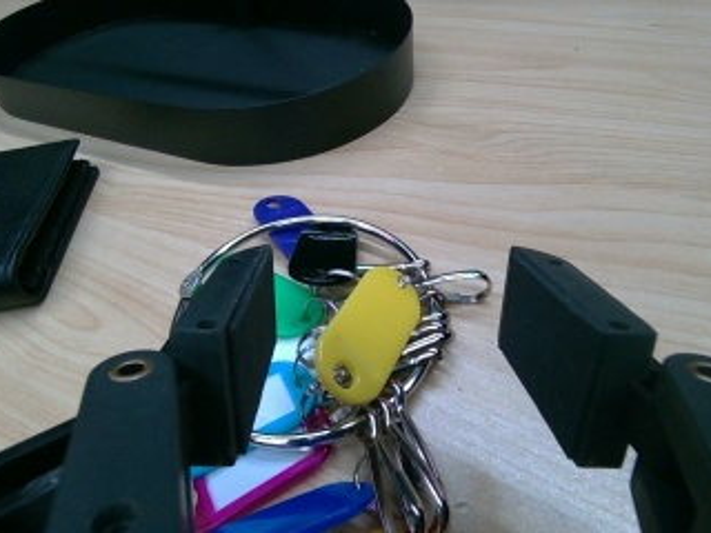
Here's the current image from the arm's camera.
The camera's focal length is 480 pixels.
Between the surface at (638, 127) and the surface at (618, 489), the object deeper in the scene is the surface at (638, 127).
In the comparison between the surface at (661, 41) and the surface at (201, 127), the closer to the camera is the surface at (201, 127).
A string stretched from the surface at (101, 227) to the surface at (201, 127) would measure 6.2 centimetres.
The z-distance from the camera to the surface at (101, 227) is 20.8 centimetres.
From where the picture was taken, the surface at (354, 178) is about 21.2 centimetres away.
